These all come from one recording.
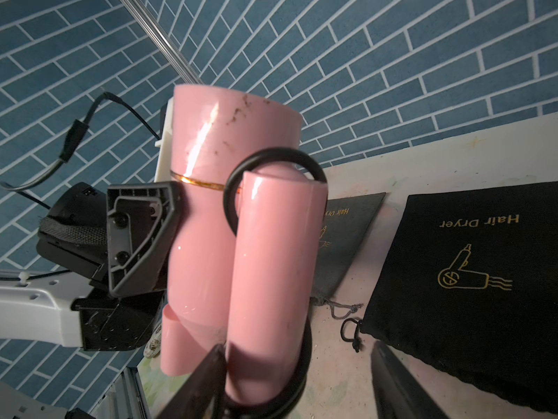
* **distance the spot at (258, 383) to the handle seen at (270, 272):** 4.2 cm
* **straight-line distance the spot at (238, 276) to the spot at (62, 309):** 24.7 cm
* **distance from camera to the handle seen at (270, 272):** 8.4 cm
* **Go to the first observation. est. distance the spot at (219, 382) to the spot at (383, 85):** 56.3 cm
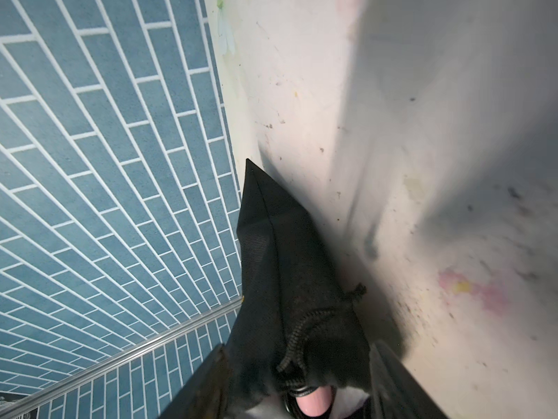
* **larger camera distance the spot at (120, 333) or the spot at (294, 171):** The spot at (120, 333)
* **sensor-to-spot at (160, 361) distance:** 88.6 cm
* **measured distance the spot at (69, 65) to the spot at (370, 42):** 43.4 cm
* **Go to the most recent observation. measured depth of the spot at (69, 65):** 35.5 cm
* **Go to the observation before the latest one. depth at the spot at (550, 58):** 33.2 cm
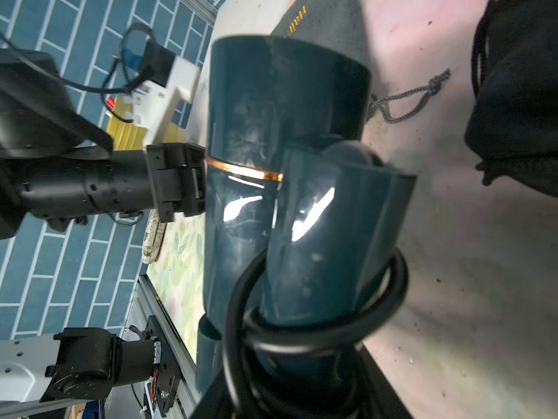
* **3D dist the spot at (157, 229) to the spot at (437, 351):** 60.8 cm
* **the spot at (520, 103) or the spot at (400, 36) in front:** The spot at (520, 103)
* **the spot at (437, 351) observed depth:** 13.4 cm
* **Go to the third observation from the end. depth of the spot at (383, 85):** 49.3 cm
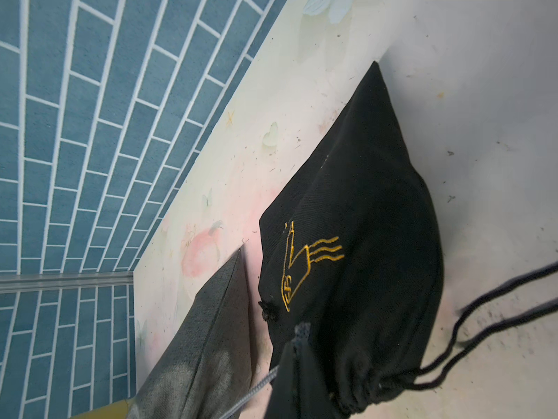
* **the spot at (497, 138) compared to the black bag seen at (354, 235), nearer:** The black bag seen at (354, 235)
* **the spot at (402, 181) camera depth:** 13.6 cm
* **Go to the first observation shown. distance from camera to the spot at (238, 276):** 9.0 cm
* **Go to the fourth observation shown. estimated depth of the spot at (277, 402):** 6.4 cm
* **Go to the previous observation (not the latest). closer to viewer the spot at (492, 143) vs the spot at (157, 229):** The spot at (492, 143)
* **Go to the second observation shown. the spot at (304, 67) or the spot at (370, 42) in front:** The spot at (370, 42)
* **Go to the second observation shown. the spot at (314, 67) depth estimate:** 14.8 cm
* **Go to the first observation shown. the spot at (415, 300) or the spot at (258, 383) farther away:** The spot at (415, 300)
